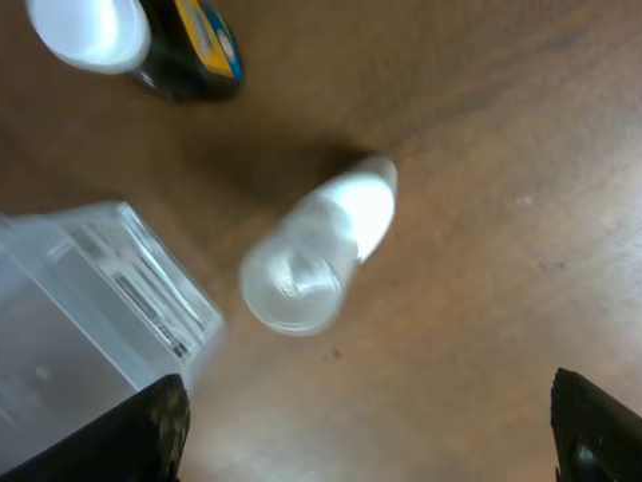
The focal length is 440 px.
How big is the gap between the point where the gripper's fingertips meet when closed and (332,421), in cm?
23.3

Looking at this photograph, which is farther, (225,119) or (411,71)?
(225,119)

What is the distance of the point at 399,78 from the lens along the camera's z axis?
0.236 m

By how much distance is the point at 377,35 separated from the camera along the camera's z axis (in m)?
0.231

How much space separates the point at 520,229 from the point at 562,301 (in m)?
0.054

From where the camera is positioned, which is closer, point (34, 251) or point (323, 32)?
point (34, 251)

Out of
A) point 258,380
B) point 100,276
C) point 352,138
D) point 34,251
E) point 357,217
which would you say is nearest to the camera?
point 357,217

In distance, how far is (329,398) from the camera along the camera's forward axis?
0.303 m

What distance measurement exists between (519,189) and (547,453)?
0.187m

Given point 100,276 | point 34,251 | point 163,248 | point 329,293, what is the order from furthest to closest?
point 163,248 → point 100,276 → point 34,251 → point 329,293

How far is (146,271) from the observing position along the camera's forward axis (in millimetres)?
252

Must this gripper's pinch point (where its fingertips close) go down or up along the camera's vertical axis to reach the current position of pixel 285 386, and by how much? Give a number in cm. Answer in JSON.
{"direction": "down", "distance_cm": 6.7}

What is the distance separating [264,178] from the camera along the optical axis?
0.265m

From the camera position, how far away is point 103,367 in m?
0.327

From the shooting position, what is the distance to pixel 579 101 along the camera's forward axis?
223 millimetres

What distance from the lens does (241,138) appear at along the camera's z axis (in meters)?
0.260

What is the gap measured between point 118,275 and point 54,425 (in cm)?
20.1

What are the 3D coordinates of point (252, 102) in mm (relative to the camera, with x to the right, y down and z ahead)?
(-39, -80, 253)

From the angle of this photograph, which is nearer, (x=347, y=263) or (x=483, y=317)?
(x=347, y=263)

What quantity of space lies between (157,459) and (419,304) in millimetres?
209

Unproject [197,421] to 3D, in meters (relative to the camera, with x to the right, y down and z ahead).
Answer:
(-0.091, 0.133, 0.327)

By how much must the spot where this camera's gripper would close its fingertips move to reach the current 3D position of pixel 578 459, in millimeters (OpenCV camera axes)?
(43, 8, -15)

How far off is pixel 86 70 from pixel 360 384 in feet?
0.854

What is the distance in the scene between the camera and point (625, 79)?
216 mm

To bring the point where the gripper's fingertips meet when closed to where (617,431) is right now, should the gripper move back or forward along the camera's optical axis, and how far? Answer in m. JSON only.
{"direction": "back", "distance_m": 0.027}

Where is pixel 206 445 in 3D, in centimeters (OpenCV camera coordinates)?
(-8.5, 15.4, 33.3)

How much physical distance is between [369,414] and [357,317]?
74mm
